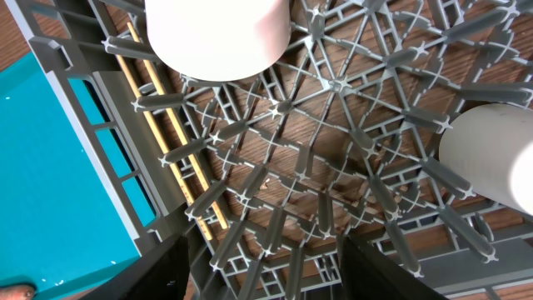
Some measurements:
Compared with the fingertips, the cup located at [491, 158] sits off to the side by 6.0 inches right.
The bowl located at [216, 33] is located 5.3 inches from the end effector's fingertips.
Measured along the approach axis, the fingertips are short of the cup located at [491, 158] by 3.6 inches.
